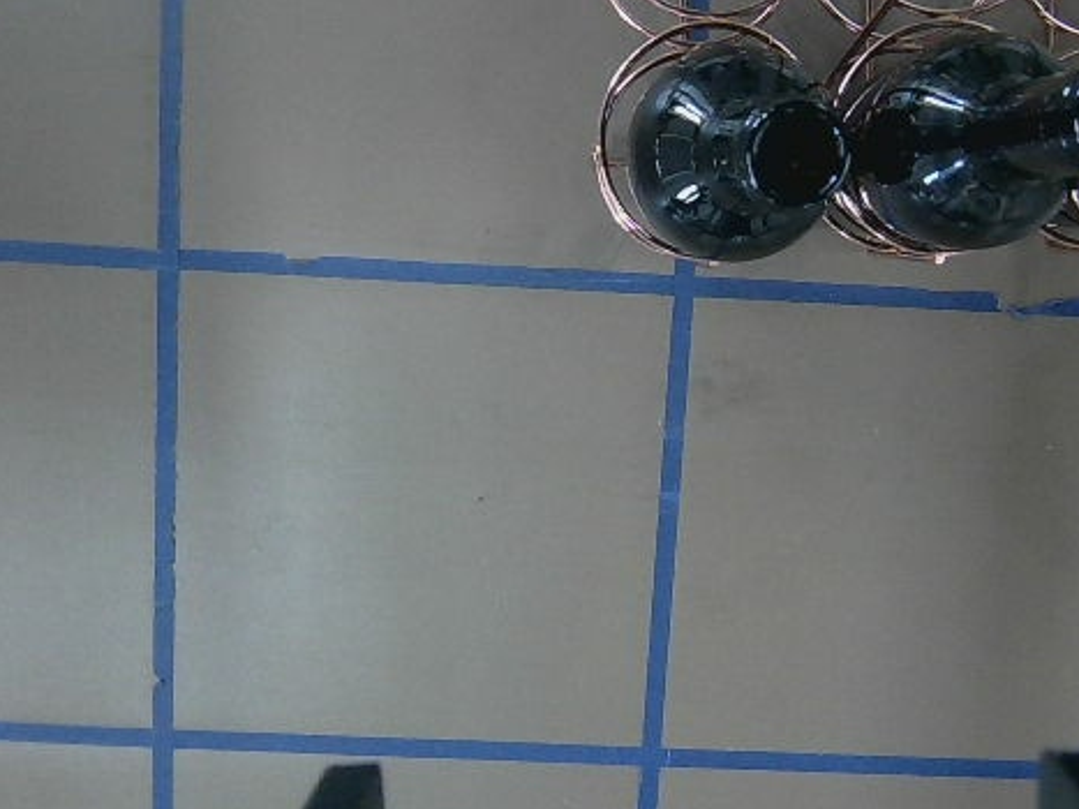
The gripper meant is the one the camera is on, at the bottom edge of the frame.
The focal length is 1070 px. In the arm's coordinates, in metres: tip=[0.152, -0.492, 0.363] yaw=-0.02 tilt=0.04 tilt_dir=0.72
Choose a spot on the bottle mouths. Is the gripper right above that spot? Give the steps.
Bottle mouths: at (793, 151)
Where the gripper would land: (632, 454)
Gap right in the image ≈ 0.033 m
Gap up in the image ≈ 0.108 m
Image right, in the arm's axes = (cos(yaw), sin(yaw)) = (cos(-0.02), sin(-0.02)) = (1.000, -0.020)
Image up, in the arm's axes = (-sin(yaw), cos(yaw)) = (0.020, 1.000)
Move = gap right × image right + gap up × image up = 0.033 × (1.000, -0.020) + 0.108 × (0.020, 1.000) = (0.035, 0.107) m
Goal = tip + move = (0.152, -0.492) + (0.035, 0.107) = (0.187, -0.385) m
Distance to move = √(0.035² + 0.107²) = 0.113 m
Lined up (within 0.02 m)? 0.113 ≥ 0.02, so no
